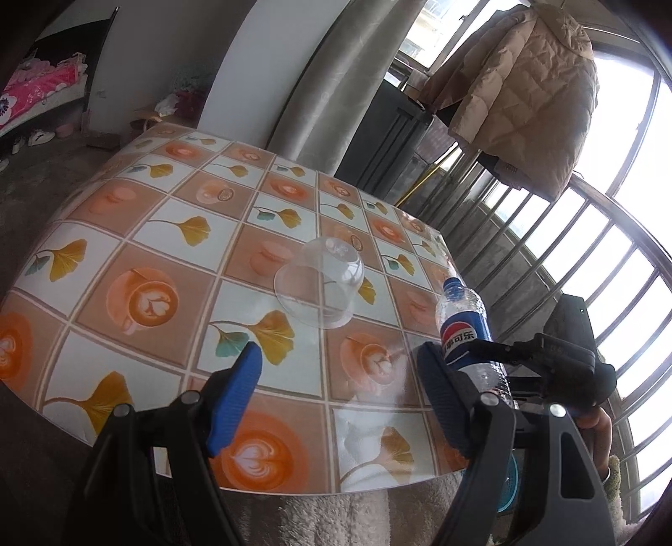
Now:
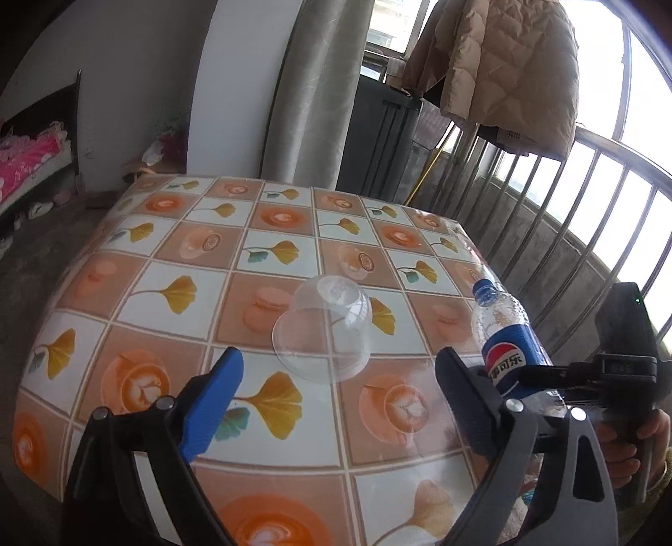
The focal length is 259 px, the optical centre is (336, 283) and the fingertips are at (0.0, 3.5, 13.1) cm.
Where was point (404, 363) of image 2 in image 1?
[379, 328]
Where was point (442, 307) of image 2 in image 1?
[415, 295]
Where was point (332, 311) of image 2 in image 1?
[324, 274]
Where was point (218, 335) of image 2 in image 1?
[227, 271]
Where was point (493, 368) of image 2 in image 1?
[448, 340]
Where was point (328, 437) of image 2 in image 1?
[313, 371]
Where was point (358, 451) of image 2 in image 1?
[337, 388]
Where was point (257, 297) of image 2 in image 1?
[263, 248]
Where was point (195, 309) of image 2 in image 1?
[207, 245]
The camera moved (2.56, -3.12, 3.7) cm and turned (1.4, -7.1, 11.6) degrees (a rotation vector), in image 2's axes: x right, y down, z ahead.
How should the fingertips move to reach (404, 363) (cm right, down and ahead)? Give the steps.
In image 1: (379, 328)
Lens distortion: too large to triangulate
Depth by eye ≈ 21.8 cm
Right of the camera ≈ 6.1 cm
Down from the camera ≈ 7.2 cm
Offset = (right, down, depth) - fingertips = (6.1, 7.2, 21.8) - (0.0, 3.5, 13.1) = (6.1, 3.7, 8.7) cm
Between the fingers? no
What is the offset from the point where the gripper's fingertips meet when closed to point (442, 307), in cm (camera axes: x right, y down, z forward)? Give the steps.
In image 1: (415, 295)
Lens distortion: too large to triangulate
Depth by eye ≈ 29.7 cm
Right of the camera ≈ 13.0 cm
Down from the camera ≈ 3.0 cm
Offset = (right, down, depth) - fingertips = (13.0, 3.0, 29.7) - (0.0, 3.5, 13.1) = (13.0, -0.5, 16.6) cm
Between the fingers? no
